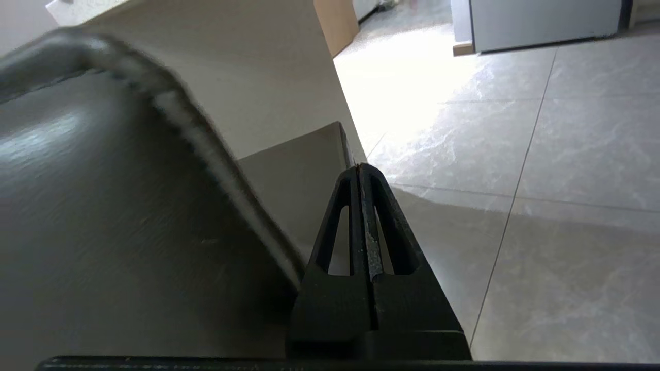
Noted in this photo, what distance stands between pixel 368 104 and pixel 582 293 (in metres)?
1.366

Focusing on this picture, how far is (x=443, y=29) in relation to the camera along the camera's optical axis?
2422 millimetres

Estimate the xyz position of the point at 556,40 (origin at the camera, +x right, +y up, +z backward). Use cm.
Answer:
(113.1, 73.8, -168.1)

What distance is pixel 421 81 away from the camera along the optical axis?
74.37 inches

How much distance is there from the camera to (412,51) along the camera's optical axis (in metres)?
2.303

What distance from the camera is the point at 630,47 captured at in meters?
1.463

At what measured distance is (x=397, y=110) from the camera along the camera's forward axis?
171.8cm

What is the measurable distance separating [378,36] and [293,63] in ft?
7.229

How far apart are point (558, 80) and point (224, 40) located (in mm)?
1427

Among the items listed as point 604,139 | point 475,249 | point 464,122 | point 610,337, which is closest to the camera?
point 610,337

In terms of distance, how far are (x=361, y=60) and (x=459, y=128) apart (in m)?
1.327

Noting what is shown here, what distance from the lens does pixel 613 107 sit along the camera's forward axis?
1.210 metres

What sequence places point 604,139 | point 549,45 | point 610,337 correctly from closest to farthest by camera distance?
1. point 610,337
2. point 604,139
3. point 549,45

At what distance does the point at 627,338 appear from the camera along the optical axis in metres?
0.673

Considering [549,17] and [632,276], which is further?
[549,17]

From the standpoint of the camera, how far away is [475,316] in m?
0.799

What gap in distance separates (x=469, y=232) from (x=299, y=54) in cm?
71.3

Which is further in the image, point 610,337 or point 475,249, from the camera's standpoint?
point 475,249

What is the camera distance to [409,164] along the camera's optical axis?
1337mm

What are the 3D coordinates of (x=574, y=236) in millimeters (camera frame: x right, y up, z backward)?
(637, -130, -877)

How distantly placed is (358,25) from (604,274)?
297.8 centimetres

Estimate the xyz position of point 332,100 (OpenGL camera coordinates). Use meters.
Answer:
(0.002, 0.280, -1.086)

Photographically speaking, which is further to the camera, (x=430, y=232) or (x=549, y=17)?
(x=549, y=17)
